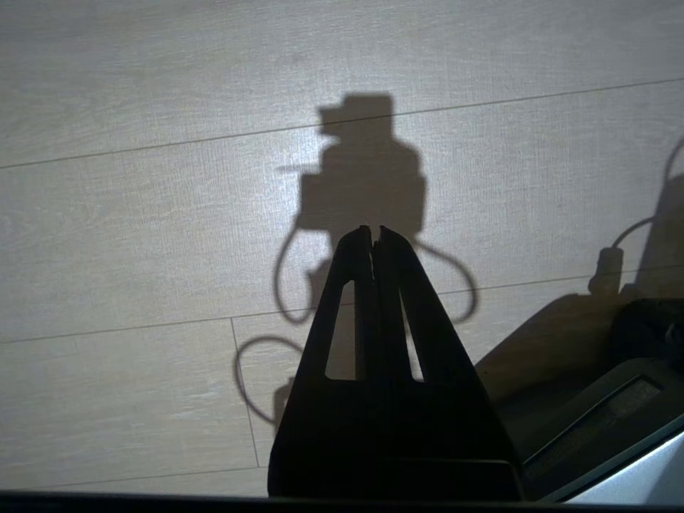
(1) Where along the depth axis is pixel (x=592, y=117), counting from the camera? A rough figure will do.
Solution: about 50 centimetres
(2) Between pixel (x=228, y=360) and pixel (x=623, y=383), what's the distance? A rough figure will do.
Solution: about 40 centimetres
(3) How far does the camera sit from pixel (x=130, y=177)? A rough figure will do.
Solution: about 51 centimetres
